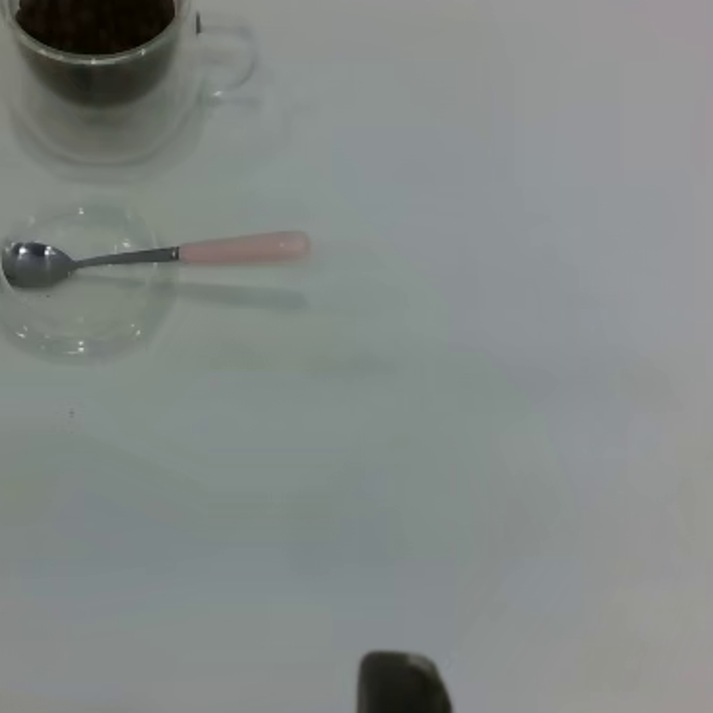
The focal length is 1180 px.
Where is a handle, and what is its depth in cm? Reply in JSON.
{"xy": [288, 245], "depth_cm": 51.2}
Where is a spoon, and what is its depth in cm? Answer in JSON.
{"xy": [33, 265], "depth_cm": 55.3}
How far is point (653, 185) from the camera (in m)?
0.590
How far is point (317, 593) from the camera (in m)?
0.483
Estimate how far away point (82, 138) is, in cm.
58.9
